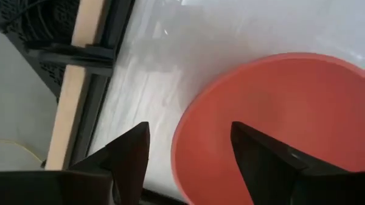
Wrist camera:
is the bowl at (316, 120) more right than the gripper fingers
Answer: yes
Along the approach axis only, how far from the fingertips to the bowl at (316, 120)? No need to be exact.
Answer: Something like 6 cm.
